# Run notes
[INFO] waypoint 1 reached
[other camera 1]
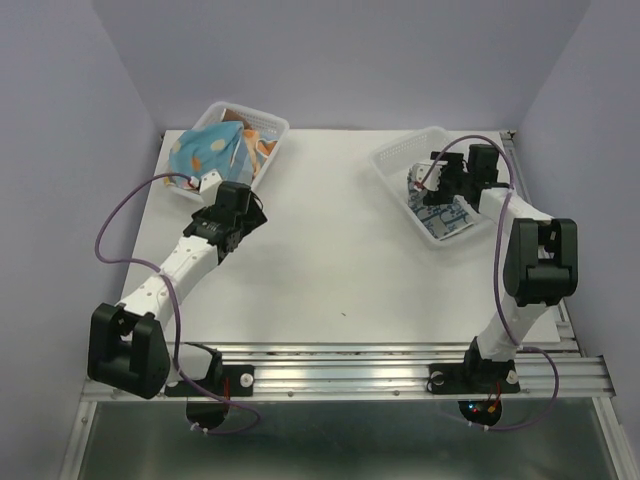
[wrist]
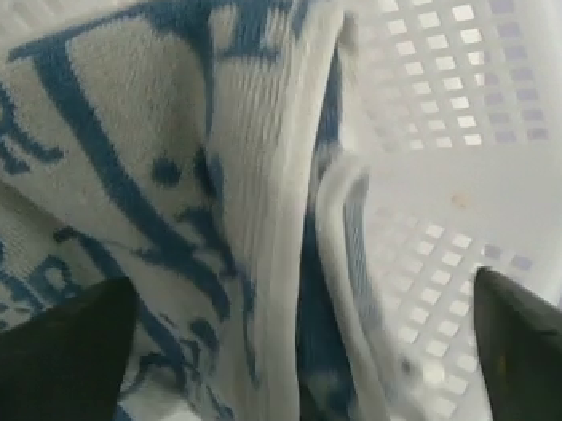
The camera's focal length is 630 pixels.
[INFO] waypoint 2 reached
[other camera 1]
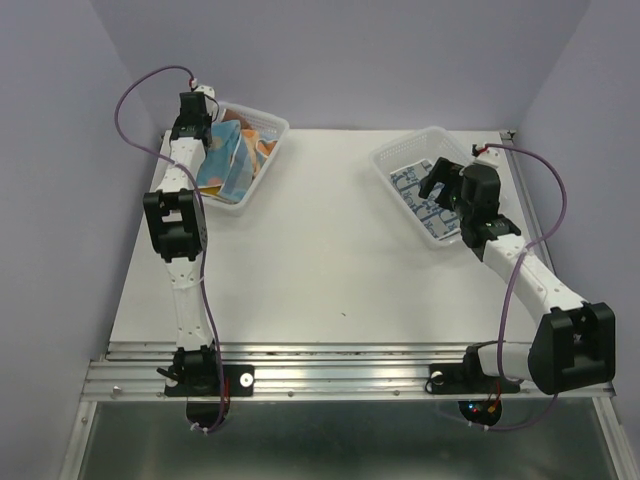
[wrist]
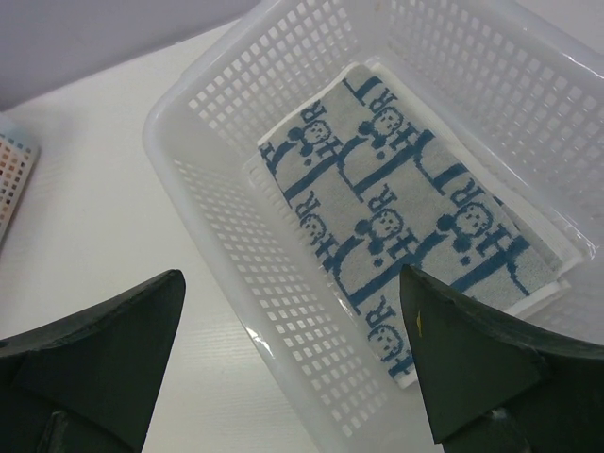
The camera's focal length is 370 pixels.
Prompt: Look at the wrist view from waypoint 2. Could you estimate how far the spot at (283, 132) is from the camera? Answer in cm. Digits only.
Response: 35.6

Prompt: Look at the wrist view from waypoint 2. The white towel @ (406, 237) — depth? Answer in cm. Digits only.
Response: 29.4

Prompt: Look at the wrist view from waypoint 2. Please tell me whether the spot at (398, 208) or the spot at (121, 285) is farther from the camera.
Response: spot at (121, 285)

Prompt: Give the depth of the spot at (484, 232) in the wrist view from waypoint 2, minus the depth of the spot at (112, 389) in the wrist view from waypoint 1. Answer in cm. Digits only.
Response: 13.5

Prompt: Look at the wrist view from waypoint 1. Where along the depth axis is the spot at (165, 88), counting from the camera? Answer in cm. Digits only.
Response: 12.7

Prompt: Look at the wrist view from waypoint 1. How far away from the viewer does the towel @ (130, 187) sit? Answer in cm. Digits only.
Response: 14.0

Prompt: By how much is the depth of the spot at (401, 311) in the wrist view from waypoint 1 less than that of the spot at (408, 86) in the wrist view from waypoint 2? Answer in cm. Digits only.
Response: 6.5

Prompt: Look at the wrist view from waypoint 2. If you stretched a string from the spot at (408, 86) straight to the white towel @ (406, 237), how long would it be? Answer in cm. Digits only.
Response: 14.2

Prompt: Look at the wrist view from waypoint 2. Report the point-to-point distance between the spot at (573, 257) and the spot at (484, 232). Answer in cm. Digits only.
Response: 6.2

